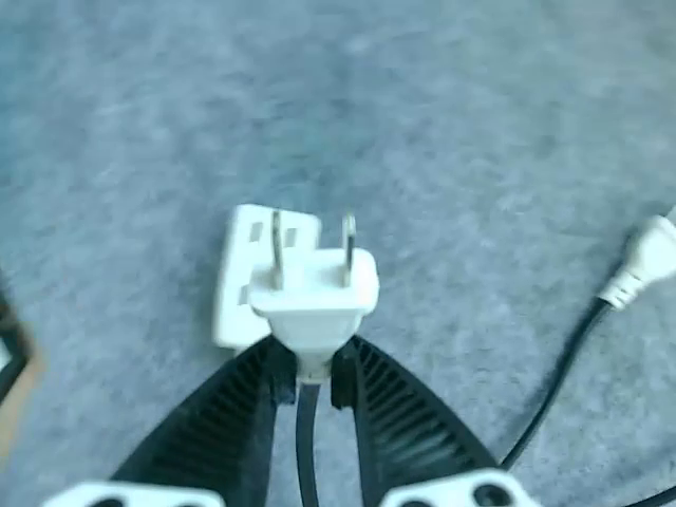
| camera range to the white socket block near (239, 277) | 0.162 m |
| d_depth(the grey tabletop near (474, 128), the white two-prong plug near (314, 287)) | 0.096 m |
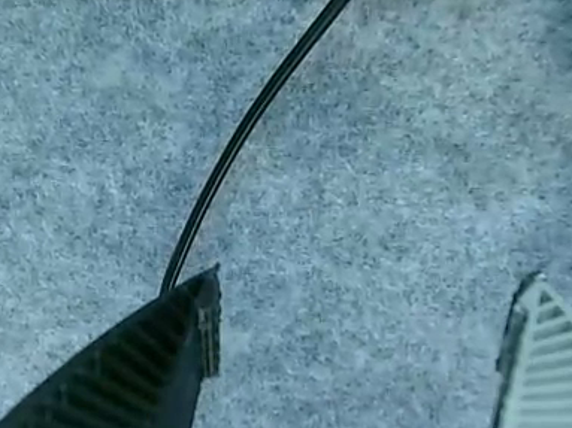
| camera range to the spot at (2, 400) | 0.223 m |
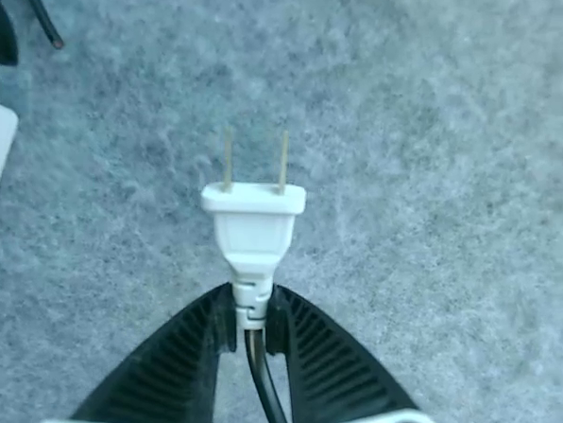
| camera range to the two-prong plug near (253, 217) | 0.104 m |
